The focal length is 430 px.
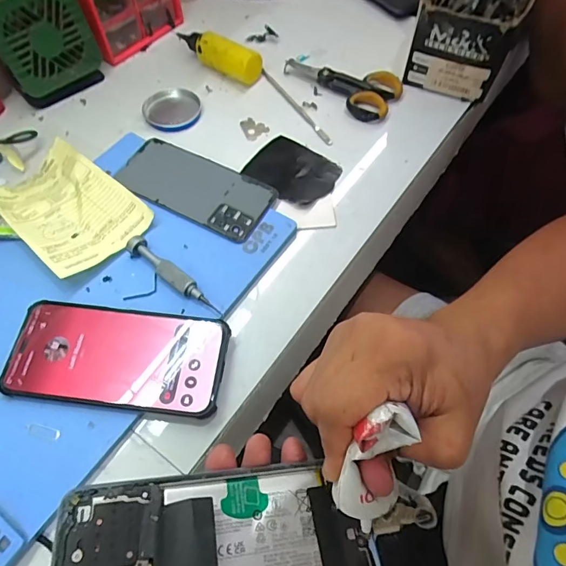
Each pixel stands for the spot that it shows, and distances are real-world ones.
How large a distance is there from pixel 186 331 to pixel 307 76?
1.172 ft

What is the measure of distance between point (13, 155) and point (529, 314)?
49.5cm

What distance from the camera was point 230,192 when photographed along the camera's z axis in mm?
426

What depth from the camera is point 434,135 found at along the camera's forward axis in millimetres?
488

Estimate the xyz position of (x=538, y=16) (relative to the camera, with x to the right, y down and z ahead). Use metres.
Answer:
(0.278, -0.289, 0.469)

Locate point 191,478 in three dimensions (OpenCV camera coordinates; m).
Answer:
(-0.051, 0.109, 0.242)

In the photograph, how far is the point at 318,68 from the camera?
51.8 centimetres

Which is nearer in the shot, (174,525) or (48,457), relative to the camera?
(174,525)

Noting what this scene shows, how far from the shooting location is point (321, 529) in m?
0.238

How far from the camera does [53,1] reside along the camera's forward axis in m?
0.454

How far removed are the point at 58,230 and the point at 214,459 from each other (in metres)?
0.270

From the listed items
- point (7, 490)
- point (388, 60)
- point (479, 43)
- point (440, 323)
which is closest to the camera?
point (440, 323)

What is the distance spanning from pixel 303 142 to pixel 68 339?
0.306m

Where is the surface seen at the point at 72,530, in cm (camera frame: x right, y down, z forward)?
(-10.5, 12.2, 21.4)

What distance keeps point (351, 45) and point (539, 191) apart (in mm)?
480

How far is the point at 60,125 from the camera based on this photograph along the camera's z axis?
498 millimetres

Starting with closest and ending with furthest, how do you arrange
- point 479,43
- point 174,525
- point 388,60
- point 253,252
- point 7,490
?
point 174,525, point 7,490, point 253,252, point 479,43, point 388,60

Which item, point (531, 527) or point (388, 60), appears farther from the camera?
point (388, 60)

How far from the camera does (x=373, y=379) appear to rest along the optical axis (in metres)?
0.210

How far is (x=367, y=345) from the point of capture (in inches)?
8.77

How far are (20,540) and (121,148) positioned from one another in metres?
0.359

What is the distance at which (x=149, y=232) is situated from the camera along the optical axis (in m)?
0.400

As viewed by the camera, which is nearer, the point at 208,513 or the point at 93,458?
the point at 208,513
